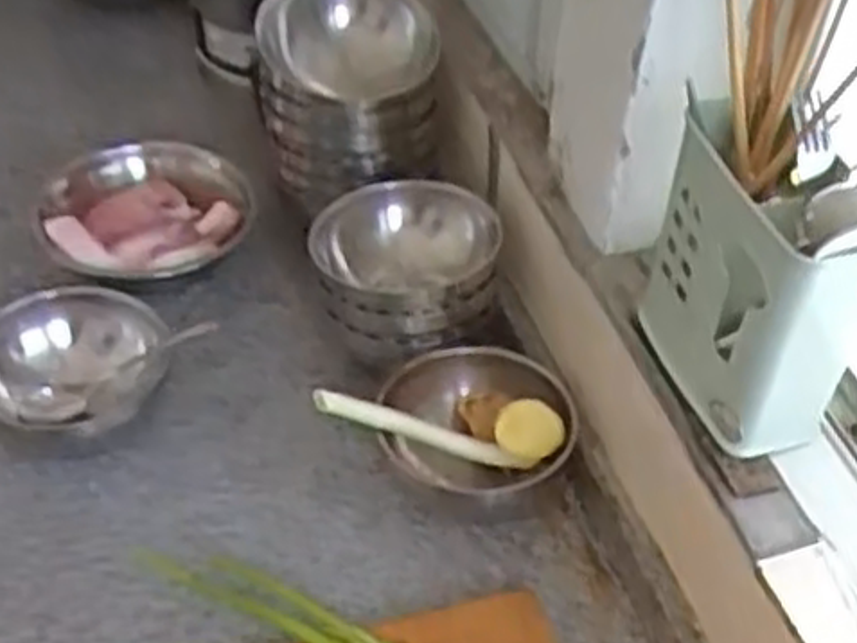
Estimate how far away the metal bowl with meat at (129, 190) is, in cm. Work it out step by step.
Opposite edges: (35, 215), (254, 215)
Actual span ≈ 19.1 cm
Span in the image = 254 − 35 = 219 px
Focal length ≈ 1190 px
Distance from the camera = focal length × actual span ÷ span in the image = 1190 × 19.1 ÷ 219 = 103.8 cm
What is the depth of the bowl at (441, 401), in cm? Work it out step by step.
Opposite edges: (380, 440), (577, 440)
Actual span ≈ 14.7 cm
Span in the image = 577 − 380 = 197 px
Distance from the camera = focal length × actual span ÷ span in the image = 1190 × 14.7 ÷ 197 = 88.8 cm
